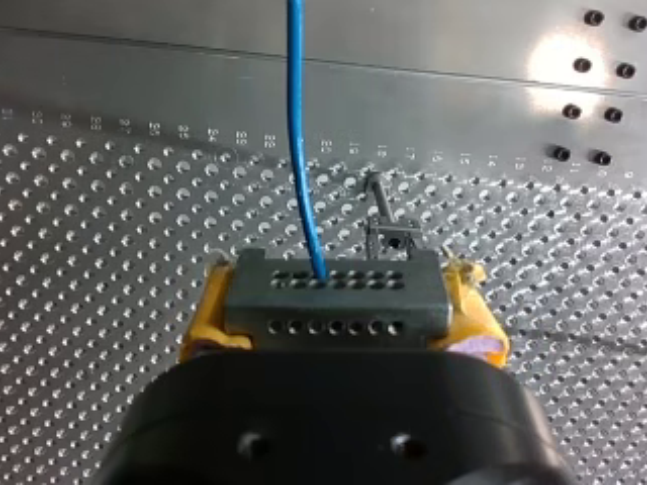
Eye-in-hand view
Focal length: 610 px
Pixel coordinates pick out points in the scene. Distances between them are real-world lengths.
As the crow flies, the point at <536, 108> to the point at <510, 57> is 1.6 inches.
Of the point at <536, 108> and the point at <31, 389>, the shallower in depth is the point at <536, 108>.
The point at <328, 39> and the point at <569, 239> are 9.4 inches apart.
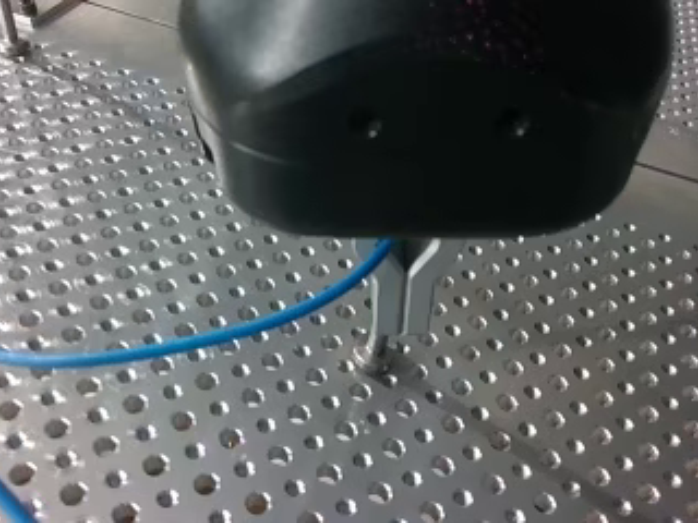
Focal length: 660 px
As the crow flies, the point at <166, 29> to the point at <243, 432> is 12.9 inches.
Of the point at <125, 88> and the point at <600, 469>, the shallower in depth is the point at <600, 469>.
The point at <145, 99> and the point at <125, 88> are 0.6 inches apart.
